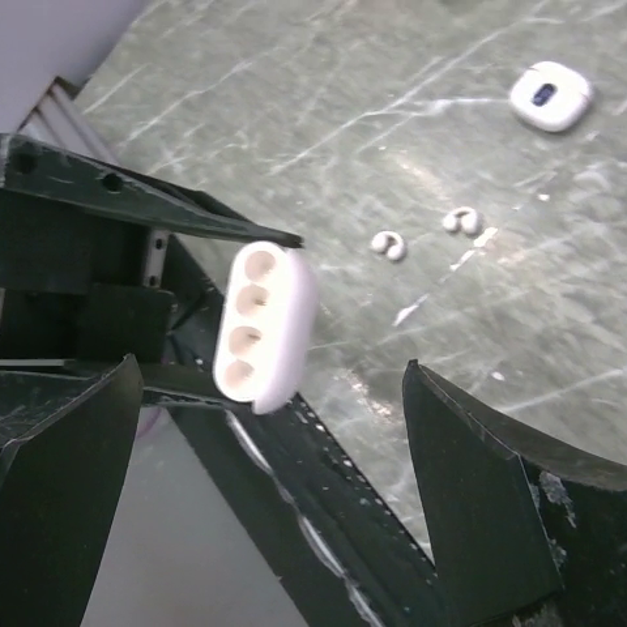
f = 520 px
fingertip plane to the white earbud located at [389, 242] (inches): 9.8
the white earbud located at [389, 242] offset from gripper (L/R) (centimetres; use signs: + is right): +9.1
